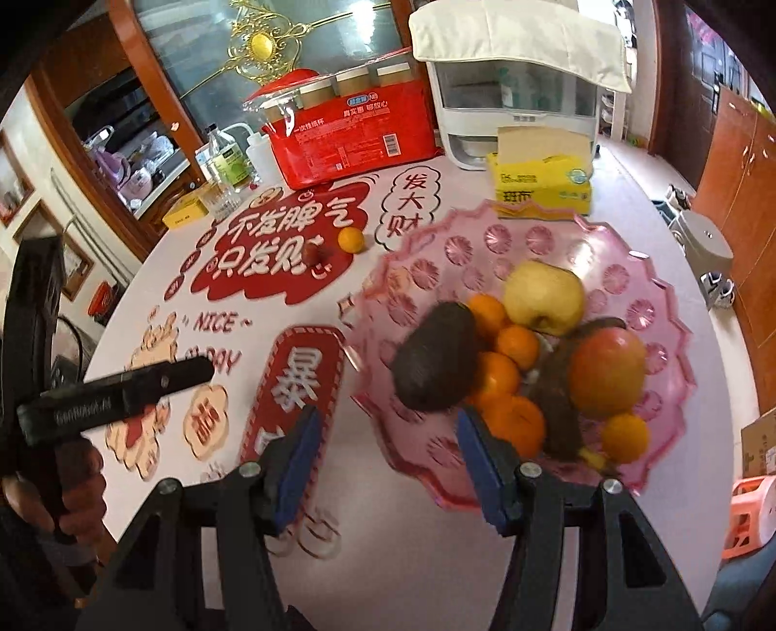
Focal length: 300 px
When painting this scene from back to front, would the yellow tissue pack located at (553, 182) be painted before the avocado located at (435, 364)? -> yes
First claim: the avocado is nearer the camera than the yellow tissue pack. Second claim: the yellow tissue pack is nearer the camera than the avocado. Which is false, the first claim or the second claim? -> the second claim
If this photo were rotated 180 degrees, would the avocado end up to the right or left of the yellow tissue pack? -> right
If I tell a helper to swap the avocado with the yellow tissue pack, in which direction would they carry the avocado across the image, right or left? -> right
If this photo were flipped upside down, would the yellow tissue pack appear below the avocado? -> yes
